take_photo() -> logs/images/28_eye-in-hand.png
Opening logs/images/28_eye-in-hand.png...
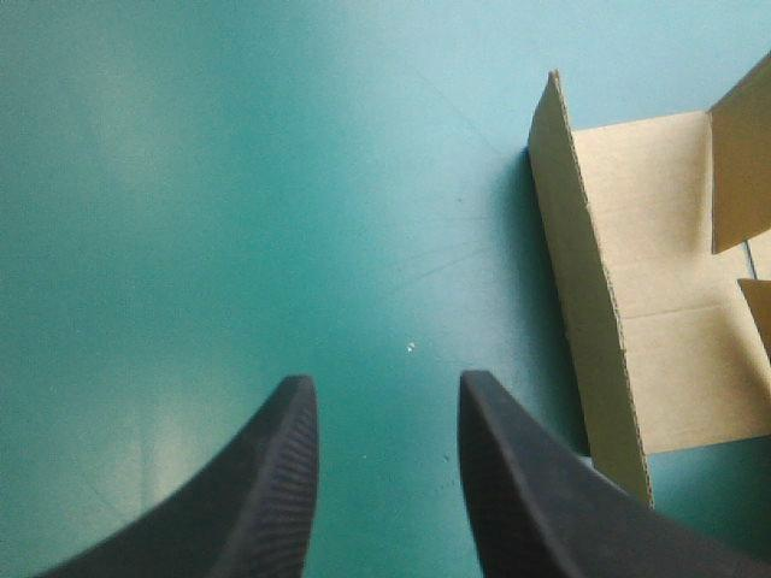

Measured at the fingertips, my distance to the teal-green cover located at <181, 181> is 0.276 m.
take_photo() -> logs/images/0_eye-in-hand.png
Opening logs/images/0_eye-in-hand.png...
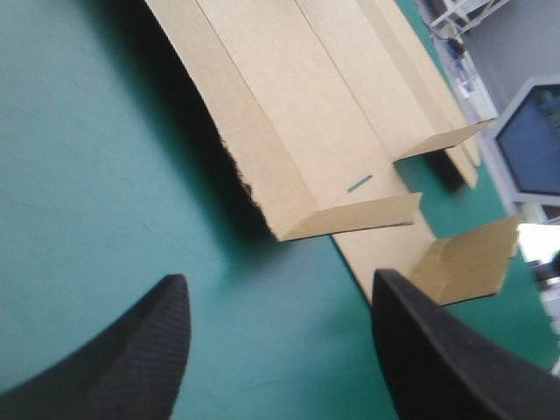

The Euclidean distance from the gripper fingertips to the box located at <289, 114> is 0.269 m.
